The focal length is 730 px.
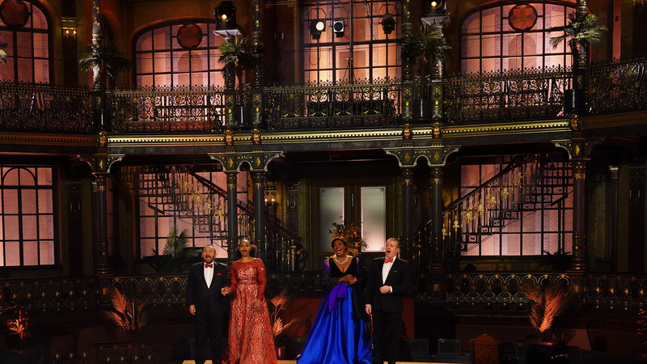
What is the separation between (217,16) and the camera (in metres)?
14.0

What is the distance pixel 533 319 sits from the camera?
1099 cm

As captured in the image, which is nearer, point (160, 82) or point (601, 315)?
point (601, 315)

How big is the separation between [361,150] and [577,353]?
23.1 feet

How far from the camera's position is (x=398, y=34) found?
54.5 ft

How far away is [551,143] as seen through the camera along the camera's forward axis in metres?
14.2

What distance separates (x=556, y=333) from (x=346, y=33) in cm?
836

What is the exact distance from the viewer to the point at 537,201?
15.1 meters

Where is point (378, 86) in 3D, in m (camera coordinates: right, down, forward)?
(1.06, -1.83, 13.99)

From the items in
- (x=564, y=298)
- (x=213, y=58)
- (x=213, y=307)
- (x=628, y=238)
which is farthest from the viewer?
(x=213, y=58)

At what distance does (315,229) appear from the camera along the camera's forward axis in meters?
16.7

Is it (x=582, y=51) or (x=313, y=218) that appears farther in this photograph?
(x=313, y=218)

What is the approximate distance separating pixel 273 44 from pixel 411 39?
416 centimetres

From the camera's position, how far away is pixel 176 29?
1770 cm

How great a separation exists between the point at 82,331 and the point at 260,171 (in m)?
4.81

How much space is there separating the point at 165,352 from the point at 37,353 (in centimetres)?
206

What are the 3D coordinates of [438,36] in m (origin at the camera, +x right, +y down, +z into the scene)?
(2.11, -2.66, 13.38)

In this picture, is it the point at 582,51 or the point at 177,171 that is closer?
the point at 582,51

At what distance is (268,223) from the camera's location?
51.6 ft

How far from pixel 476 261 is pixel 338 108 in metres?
4.71

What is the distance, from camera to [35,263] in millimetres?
16047

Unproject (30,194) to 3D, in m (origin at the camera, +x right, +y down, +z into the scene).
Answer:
(-6.42, 0.27, 16.02)

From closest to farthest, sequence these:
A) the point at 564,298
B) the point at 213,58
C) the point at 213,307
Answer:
the point at 213,307 < the point at 564,298 < the point at 213,58
